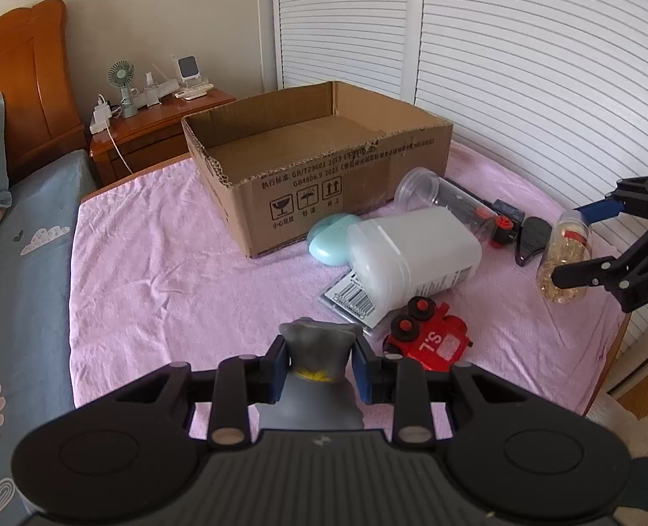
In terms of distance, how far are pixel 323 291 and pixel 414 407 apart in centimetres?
16.7

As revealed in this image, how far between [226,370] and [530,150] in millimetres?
658

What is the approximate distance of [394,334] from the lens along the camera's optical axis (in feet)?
0.615

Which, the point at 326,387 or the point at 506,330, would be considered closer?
the point at 326,387

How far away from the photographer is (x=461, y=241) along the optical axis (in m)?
0.211

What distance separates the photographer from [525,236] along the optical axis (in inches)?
10.87

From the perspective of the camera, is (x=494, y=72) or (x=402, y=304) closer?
(x=402, y=304)

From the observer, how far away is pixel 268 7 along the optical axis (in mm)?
995

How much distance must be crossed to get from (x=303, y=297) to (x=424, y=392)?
0.173m

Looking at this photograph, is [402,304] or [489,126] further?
[489,126]

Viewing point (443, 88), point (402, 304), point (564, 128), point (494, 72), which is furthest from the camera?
point (443, 88)

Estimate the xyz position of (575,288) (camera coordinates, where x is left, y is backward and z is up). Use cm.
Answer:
(-18.3, -17.6, -1.8)

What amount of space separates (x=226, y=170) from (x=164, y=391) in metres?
0.333

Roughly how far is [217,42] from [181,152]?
0.580 metres

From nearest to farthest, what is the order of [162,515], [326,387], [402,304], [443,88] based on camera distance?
1. [162,515]
2. [326,387]
3. [402,304]
4. [443,88]

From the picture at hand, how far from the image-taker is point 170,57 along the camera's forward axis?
37.09 inches

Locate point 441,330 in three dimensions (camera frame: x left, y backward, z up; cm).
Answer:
(-7.4, -18.7, -4.2)

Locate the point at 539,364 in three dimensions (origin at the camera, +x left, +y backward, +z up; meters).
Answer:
(-0.162, -0.190, -0.076)

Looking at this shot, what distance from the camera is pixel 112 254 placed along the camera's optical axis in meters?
0.282

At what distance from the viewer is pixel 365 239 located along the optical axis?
0.212m

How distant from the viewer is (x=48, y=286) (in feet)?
1.179

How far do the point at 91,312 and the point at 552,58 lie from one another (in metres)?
0.755

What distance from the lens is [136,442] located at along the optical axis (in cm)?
5.0
